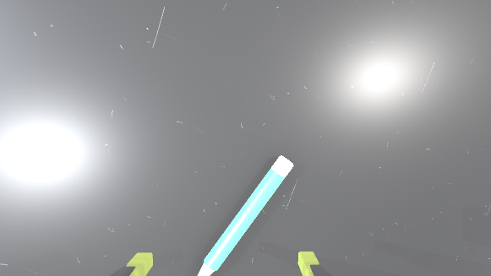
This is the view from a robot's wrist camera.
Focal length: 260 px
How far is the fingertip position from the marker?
5.8cm.
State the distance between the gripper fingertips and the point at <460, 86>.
24.9cm.
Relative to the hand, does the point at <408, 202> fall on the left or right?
Right.
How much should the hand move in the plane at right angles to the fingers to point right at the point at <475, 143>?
22.9cm right, then 5.5cm up.
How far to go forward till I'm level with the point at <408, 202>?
9.7cm.
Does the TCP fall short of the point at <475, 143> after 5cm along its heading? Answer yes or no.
Yes.
